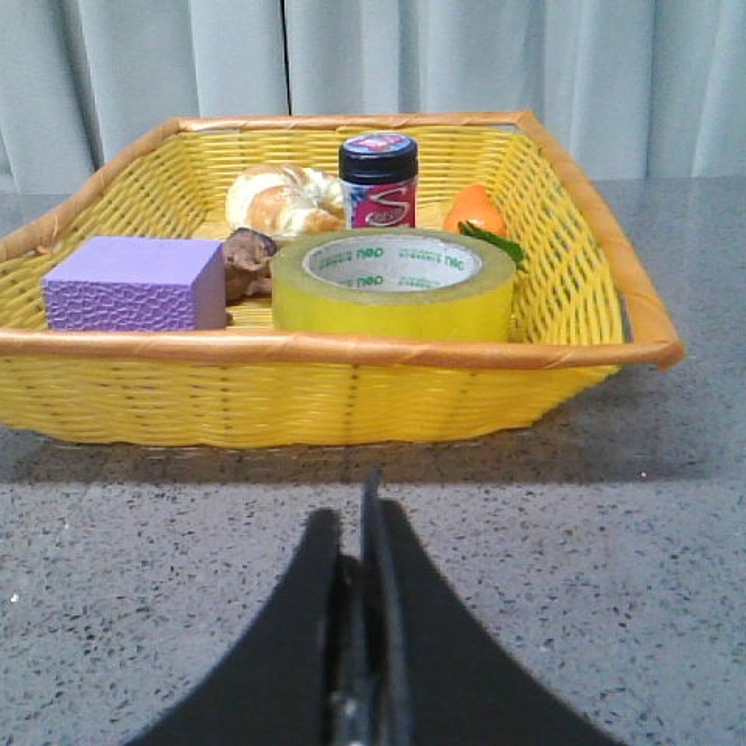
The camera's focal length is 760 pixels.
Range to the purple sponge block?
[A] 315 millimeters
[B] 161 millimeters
[A]
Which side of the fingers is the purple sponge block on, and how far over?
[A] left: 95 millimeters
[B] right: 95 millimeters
[A]
